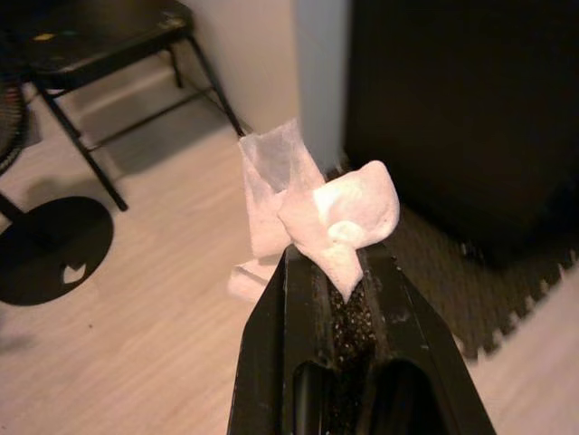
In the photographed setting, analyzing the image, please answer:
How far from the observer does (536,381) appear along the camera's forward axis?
2.153ft

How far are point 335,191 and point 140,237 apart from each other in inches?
39.47

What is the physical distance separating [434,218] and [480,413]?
0.853m

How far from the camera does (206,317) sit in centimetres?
83.5

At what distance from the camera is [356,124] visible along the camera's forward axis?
2.836ft

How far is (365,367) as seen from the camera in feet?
0.207

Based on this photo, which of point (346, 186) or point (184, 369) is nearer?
point (346, 186)

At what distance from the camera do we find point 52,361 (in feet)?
2.702

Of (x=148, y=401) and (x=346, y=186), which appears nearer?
(x=346, y=186)

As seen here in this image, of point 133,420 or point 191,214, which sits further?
point 191,214

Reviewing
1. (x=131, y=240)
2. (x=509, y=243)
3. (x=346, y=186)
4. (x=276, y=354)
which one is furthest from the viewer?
(x=131, y=240)

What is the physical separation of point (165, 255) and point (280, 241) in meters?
0.913

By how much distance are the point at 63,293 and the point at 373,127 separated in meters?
0.858

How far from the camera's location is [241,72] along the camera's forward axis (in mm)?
946

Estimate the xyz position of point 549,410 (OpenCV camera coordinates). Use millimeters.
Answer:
(448, 335, 627)

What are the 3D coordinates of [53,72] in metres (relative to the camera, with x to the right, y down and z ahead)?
(-0.516, -0.313, 0.796)

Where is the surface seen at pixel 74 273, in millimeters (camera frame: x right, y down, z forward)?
(-556, 151, 943)

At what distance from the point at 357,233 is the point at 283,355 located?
0.109 ft

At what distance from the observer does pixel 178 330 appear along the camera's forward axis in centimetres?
82.7

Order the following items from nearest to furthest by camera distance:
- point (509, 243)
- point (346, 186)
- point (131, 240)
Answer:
point (346, 186) → point (509, 243) → point (131, 240)

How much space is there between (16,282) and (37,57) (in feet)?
1.834

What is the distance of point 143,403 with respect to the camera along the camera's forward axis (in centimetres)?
74.5

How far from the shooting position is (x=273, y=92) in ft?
2.885
